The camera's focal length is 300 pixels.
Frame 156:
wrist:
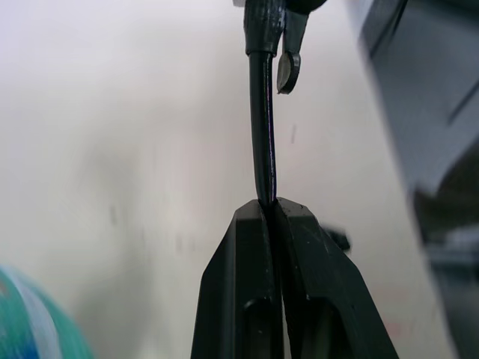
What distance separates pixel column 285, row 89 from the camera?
approx. 3.9 in
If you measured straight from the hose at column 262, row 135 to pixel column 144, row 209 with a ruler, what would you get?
approx. 5.3 in
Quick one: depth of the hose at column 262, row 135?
approx. 3.7 in
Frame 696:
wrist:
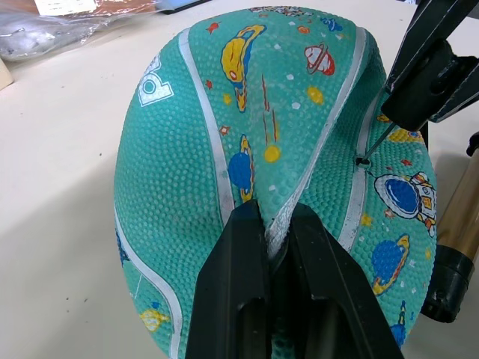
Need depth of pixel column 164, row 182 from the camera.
approx. 4.5 in
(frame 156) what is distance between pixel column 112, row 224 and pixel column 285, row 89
approx. 5.9 in
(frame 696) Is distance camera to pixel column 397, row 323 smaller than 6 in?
yes
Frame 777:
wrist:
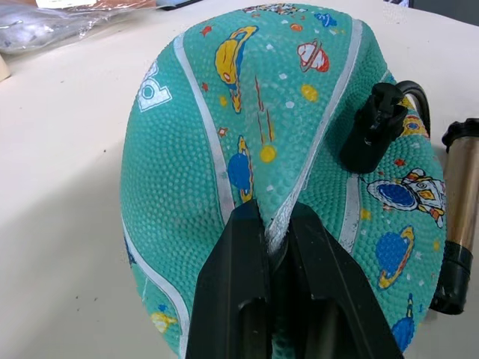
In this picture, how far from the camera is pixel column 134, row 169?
approx. 4.9 in
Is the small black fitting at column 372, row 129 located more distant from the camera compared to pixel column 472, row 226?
no
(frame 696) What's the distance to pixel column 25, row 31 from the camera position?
approx. 13.9 in
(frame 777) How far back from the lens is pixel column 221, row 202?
approx. 4.2 in
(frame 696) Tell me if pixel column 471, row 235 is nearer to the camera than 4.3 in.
no
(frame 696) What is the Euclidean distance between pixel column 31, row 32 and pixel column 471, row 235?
approx. 19.3 in
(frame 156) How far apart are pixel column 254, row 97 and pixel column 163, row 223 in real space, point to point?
approx. 5.1 in
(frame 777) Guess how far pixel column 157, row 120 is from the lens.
approx. 4.8 in
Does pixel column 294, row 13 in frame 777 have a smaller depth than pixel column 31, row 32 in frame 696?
yes
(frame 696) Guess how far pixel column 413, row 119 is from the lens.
approx. 4.3 in
